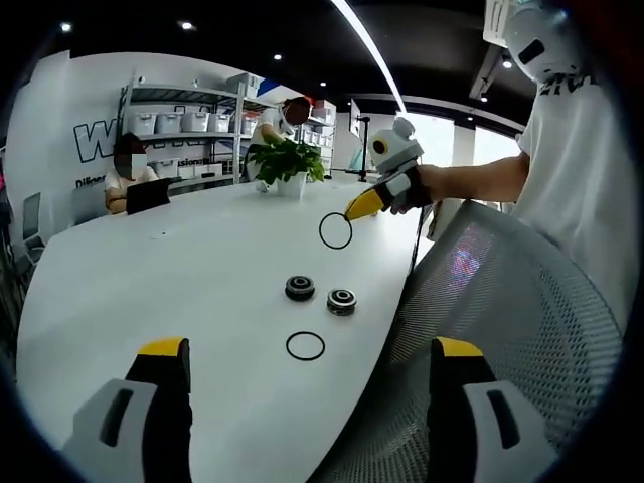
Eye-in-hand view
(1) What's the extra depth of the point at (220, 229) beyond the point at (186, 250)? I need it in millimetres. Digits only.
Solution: 131
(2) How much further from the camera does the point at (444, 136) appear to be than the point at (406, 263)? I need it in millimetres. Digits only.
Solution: 3983
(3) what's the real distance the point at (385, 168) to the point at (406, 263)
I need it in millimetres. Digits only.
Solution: 224
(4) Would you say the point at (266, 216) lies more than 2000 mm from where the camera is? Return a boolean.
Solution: false
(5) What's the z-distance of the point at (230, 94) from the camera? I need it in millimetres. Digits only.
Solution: 1999
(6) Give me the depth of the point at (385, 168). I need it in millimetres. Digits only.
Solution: 313
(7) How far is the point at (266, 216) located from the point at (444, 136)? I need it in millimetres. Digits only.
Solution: 5895
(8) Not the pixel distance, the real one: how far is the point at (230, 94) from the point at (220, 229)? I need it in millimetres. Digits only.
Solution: 2490
